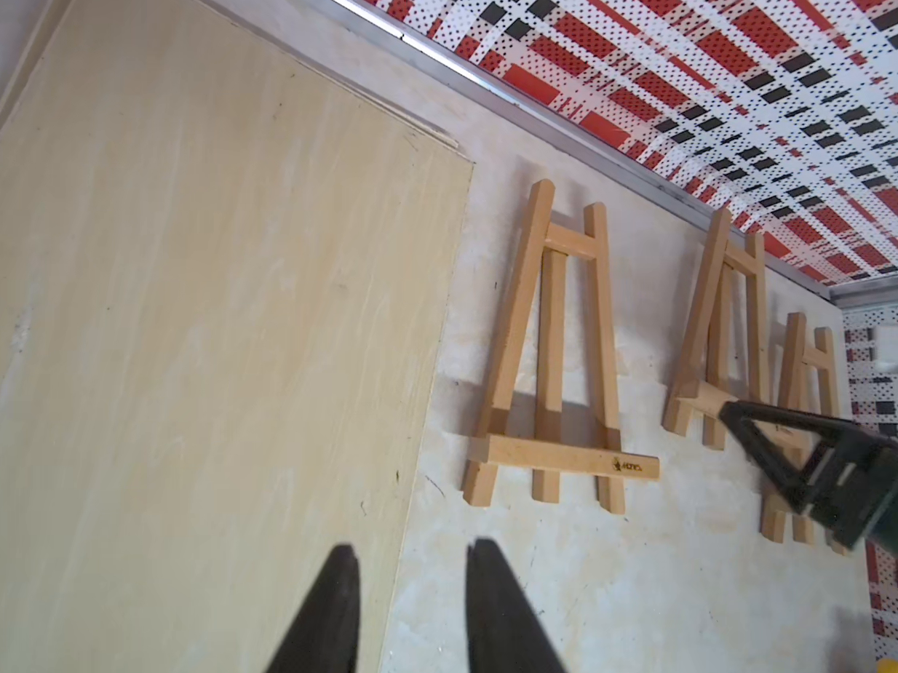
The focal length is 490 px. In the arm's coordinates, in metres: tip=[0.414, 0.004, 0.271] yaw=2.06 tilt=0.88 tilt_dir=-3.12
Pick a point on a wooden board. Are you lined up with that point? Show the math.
Wooden board: at (138, 410)
Where the gripper would land, going straight down: (220, 487)
Error right in the picture: about -0.050 m
Error up in the picture: about 0.042 m
Picture right, in the arm's axes = (cos(yaw), sin(yaw)) = (cos(2.06), sin(2.06)) = (-0.470, 0.883)
Picture up, in the arm's axes = (-sin(yaw), cos(yaw)) = (-0.883, -0.470)
Move = error right * picture right + error up * picture up = -0.050 * (-0.470, 0.883) + 0.042 * (-0.883, -0.470) = (-0.014, -0.064) m
Target = tip + move = (0.414, 0.004) + (-0.014, -0.064) = (0.400, -0.060) m
Distance to move = sqrt((-0.014)^2 + (-0.064)^2) = 0.066 m
Lined up (within 0.02 m)? 0.066 >= 0.02, so no
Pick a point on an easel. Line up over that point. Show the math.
Easel: at (546, 240)
Where the gripper would land, going straight down: (220, 487)
Error right in the picture: about 0.262 m
Error up in the picture: about 0.191 m
Picture right, in the arm's axes = (cos(yaw), sin(yaw)) = (cos(2.06), sin(2.06)) = (-0.470, 0.883)
Picture up, in the arm's axes = (-sin(yaw), cos(yaw)) = (-0.883, -0.470)
Move = error right * picture right + error up * picture up = 0.262 * (-0.470, 0.883) + 0.191 * (-0.883, -0.470) = (-0.292, 0.142) m
Target = tip + move = (0.414, 0.004) + (-0.292, 0.142) = (0.122, 0.146) m
Distance to move = sqrt((-0.292)^2 + 0.142^2) = 0.325 m
Lined up already (within 0.02 m)? 0.325 >= 0.02, so no
